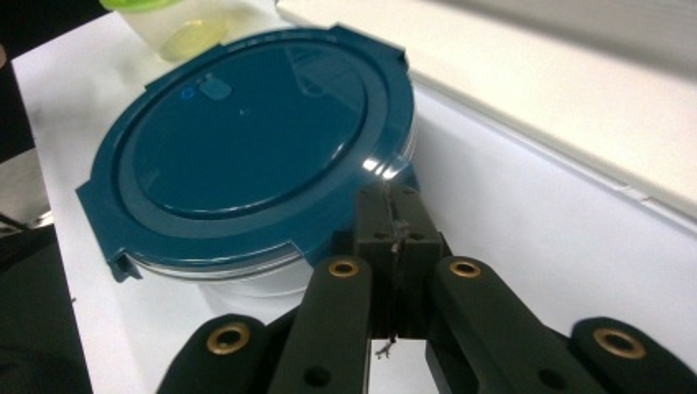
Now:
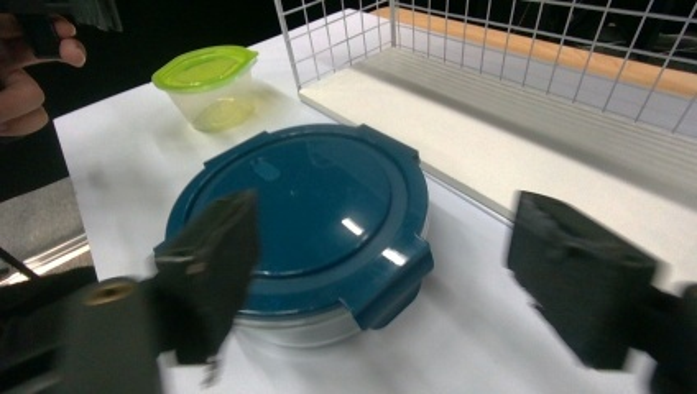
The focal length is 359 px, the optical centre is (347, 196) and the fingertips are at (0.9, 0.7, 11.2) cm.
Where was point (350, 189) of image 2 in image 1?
[316, 102]
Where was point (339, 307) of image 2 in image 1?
[291, 251]
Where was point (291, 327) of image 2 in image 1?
[227, 279]
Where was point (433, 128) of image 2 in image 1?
[436, 33]
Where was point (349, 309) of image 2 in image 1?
[302, 253]
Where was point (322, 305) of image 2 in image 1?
[267, 248]
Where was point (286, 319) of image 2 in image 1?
[220, 268]
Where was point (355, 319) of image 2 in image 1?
[311, 265]
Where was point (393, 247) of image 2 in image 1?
[365, 170]
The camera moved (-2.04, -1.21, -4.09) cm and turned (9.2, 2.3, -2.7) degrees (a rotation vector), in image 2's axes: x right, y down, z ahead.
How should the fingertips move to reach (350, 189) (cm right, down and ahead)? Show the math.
Same point in image 1: (316, 102)
Lens distortion: small
Corrected for the turn = (316, 102) rotated by (-9.2, -2.3, 2.7) degrees = (306, 160)
Parallax in x = 306 - 350 = -44 px
Pixels from centre = 306 - 347 = -41 px
Depth = (focal length * move right - pixels from centre * move ahead) / parallax = (359 * (-2.04) - (-41) * (-4.09)) / (-44) = (-732.36 - 167.69) / (-44) = -900.05 / (-44) = 20.5 cm
Right of the camera = (x - centre x) * depth / focal length = (350 - 347) * 20.5 / 359 = 0.2 cm
Down from the camera = (y - centre y) * depth / focal length = (189 - 196) * 20.5 / 359 = -0.4 cm
From the fingertips = (right, down, depth) - fingertips = (0.2, -0.4, 20.5) - (0.9, 0.7, 11.2) = (-0.7, -1.1, 9.3) cm
Between the fingers? no
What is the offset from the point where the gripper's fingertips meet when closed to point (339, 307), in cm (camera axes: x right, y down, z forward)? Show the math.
Same point in image 1: (291, 251)
Lens distortion: small
Corrected for the turn = (291, 251) rotated by (-9.2, -2.3, 2.7) degrees = (270, 309)
Parallax in x = 270 - 339 = -69 px
Pixels from centre = 270 - 347 = -77 px
Depth = (focal length * move right - pixels from centre * move ahead) / parallax = (359 * (-2.04) - (-77) * (-4.09)) / (-69) = (-732.36 - 314.93) / (-69) = -1047.29 / (-69) = 15.2 cm
Right of the camera = (x - centre x) * depth / focal length = (339 - 347) * 15.2 / 359 = -0.3 cm
Down from the camera = (y - centre y) * depth / focal length = (307 - 196) * 15.2 / 359 = 4.7 cm
From the fingertips = (right, down, depth) - fingertips = (-0.3, 4.7, 15.2) - (0.9, 0.7, 11.2) = (-1.2, 4.0, 4.0) cm
Between the fingers? no
